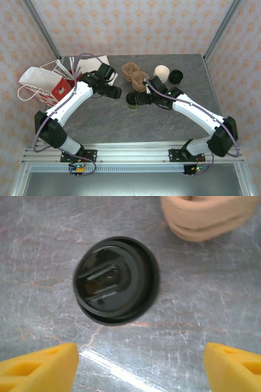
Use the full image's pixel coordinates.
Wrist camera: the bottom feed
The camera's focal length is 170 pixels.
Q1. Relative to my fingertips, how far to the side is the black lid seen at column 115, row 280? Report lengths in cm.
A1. 2.2 cm left, more or less.

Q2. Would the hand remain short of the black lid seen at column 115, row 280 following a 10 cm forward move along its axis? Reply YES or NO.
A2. NO

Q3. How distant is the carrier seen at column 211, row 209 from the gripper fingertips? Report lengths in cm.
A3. Close to 14.1 cm.

